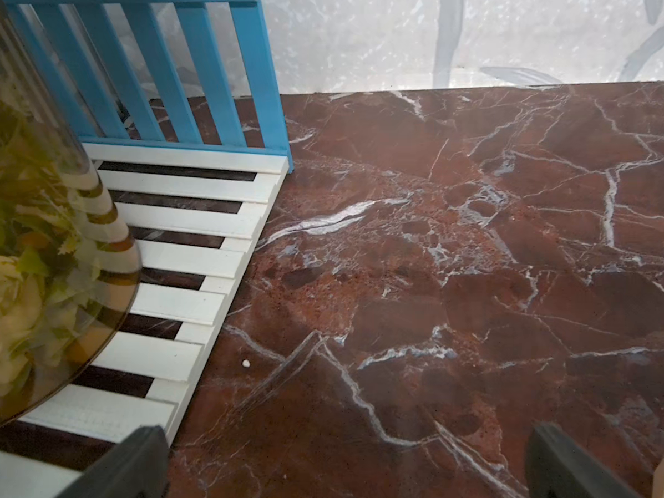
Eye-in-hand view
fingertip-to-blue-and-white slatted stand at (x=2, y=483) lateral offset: Left 15.0 centimeters.
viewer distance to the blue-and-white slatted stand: 16.4 centimeters.
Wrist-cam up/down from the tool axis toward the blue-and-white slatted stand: Down.
